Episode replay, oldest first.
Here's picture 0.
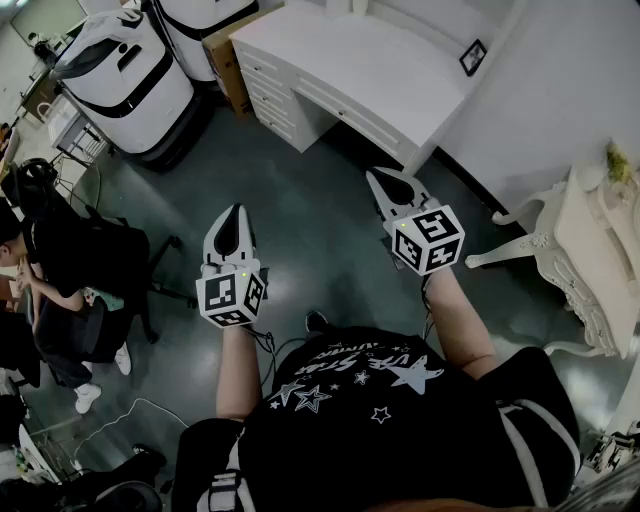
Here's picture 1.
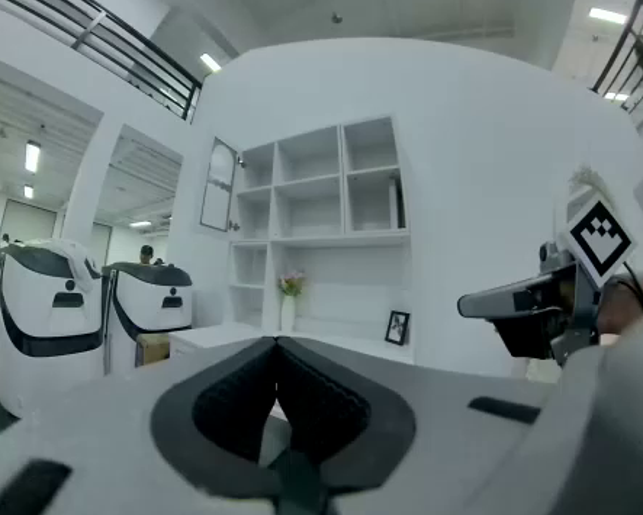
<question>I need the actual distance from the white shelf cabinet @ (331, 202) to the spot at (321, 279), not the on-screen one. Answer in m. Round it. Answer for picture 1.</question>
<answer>0.5</answer>
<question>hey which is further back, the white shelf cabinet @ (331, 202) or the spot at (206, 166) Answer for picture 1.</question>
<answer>white shelf cabinet @ (331, 202)</answer>
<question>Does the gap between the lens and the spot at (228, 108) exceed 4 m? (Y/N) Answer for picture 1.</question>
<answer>N</answer>
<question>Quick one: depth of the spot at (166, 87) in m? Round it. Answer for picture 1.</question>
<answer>1.8</answer>
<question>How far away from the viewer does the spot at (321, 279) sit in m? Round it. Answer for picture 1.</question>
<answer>1.3</answer>
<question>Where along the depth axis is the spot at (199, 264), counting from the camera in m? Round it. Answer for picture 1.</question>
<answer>1.7</answer>
